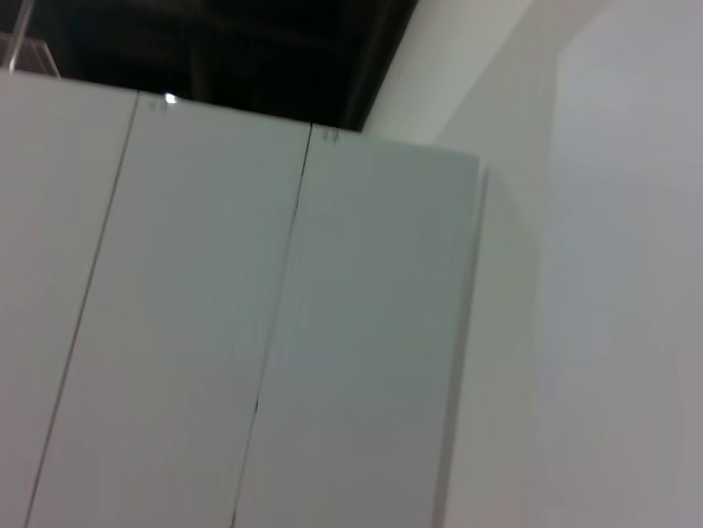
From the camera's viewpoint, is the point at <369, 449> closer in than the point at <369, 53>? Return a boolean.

True

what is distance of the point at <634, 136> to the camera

Close to 76 cm.

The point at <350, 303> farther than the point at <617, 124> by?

Close to 49 cm.

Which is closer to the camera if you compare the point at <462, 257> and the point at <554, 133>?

The point at <554, 133>, I think.

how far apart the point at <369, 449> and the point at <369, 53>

Approximately 177 cm.

